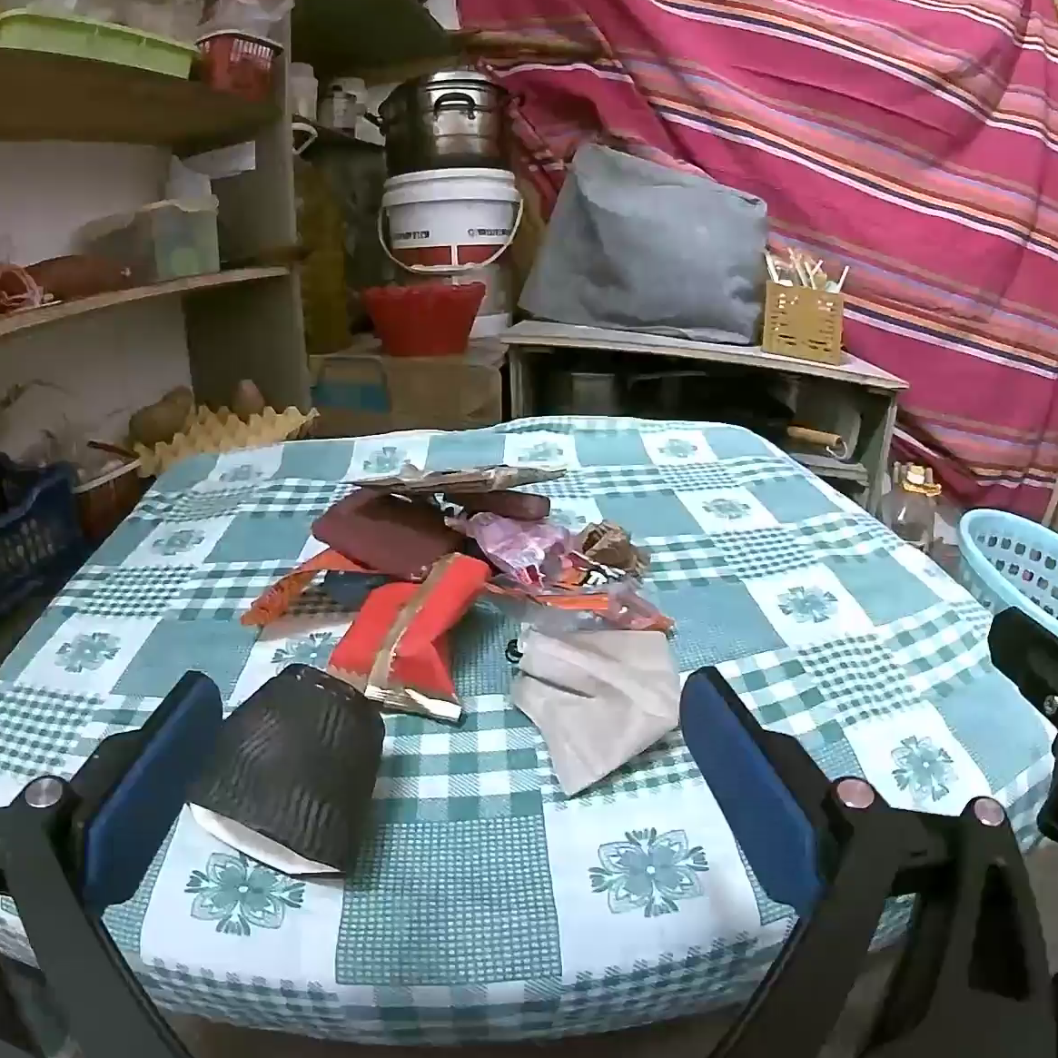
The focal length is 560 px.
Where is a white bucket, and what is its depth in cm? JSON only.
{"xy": [455, 217], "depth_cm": 101.7}
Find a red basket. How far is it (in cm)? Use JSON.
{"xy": [420, 320], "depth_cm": 93.2}
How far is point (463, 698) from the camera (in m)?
0.28
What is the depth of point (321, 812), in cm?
17.5
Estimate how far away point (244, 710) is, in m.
0.21
